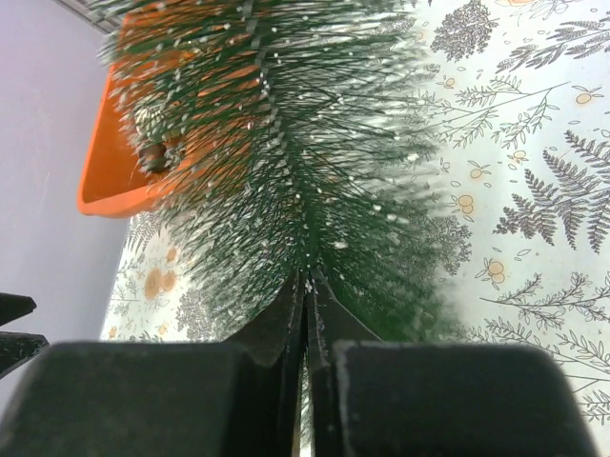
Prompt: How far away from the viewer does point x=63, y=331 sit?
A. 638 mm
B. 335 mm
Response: A

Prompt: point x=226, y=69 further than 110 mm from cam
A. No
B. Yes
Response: B

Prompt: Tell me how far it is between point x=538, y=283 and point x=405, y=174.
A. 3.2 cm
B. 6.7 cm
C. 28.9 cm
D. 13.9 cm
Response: D

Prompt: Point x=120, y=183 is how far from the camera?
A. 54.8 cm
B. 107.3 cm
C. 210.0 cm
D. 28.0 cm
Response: A

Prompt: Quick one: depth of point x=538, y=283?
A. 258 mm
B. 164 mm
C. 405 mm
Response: A

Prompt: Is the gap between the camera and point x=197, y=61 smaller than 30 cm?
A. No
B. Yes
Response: B

